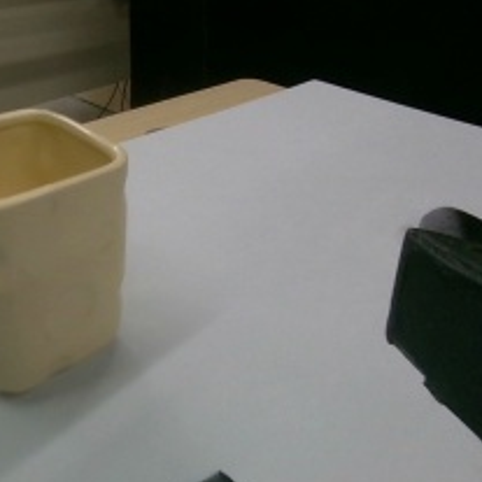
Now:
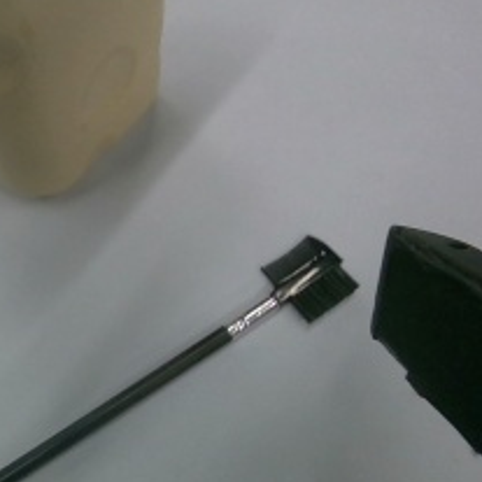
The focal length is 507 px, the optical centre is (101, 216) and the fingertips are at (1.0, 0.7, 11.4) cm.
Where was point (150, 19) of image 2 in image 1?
[109, 271]
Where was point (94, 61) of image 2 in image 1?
[63, 287]
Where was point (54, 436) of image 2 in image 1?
out of view
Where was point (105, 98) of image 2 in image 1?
[69, 321]
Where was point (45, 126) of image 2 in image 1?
[18, 325]
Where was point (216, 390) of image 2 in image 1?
out of view
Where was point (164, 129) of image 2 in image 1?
[117, 365]
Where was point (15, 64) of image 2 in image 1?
[7, 270]
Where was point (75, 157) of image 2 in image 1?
[37, 359]
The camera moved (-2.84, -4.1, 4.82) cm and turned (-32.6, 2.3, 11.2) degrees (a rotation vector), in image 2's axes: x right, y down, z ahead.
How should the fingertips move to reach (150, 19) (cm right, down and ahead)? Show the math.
Match in image 1: (109, 271)
Lens distortion: small
Corrected for the turn = (109, 271) rotated by (32.6, -2.3, -11.2) degrees = (69, -35)
Disparity in x = 69 - 150 = -81 px
Pixels from centre = 69 - 101 = -32 px
Depth = (focal length · move right - pixels from centre · move ahead) / disparity = (507 · (-2.84) - (-32) · 4.82) / (-81) = (-1439.88 - (-154.24)) / (-81) = -1285.64 / (-81) = 15.9 cm
Right of the camera = (x - centre x) · depth / focal length = (150 - 101) · 15.9 / 507 = 1.5 cm
Down from the camera = (y - centre y) · depth / focal length = (19 - 216) · 15.9 / 507 = -6.2 cm
Offset = (right, down, depth) - fingertips = (1.5, -6.2, 15.9) - (1.0, 0.7, 11.4) = (0.5, -6.9, 4.5) cm
Between the fingers? no
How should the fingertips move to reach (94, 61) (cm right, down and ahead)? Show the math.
Match in image 1: (63, 287)
Lens distortion: small
Corrected for the turn = (63, 287) rotated by (32.6, -2.3, -11.2) degrees = (23, -5)
Disparity in x = 23 - 94 = -71 px
Pixels from centre = 23 - 101 = -78 px
Depth = (focal length · move right - pixels from centre · move ahead) / disparity = (507 · (-2.84) - (-78) · 4.82) / (-71) = (-1439.88 - (-375.96)) / (-71) = -1063.92 / (-71) = 15.0 cm
Right of the camera = (x - centre x) · depth / focal length = (94 - 101) · 15.0 / 507 = -0.2 cm
Down from the camera = (y - centre y) · depth / focal length = (61 - 216) · 15.0 / 507 = -4.6 cm
Offset = (right, down, depth) - fingertips = (-0.2, -4.6, 15.0) - (1.0, 0.7, 11.4) = (-1.2, -5.3, 3.6) cm
Between the fingers? no
